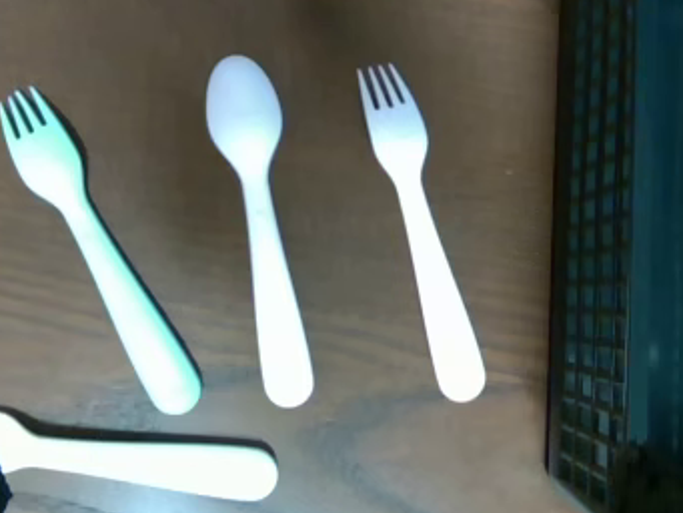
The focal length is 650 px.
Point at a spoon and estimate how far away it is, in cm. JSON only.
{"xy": [243, 107], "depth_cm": 29.1}
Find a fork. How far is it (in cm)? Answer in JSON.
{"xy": [395, 123], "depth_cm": 29.9}
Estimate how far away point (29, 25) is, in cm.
29.3
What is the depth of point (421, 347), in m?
0.30
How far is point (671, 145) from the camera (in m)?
0.31
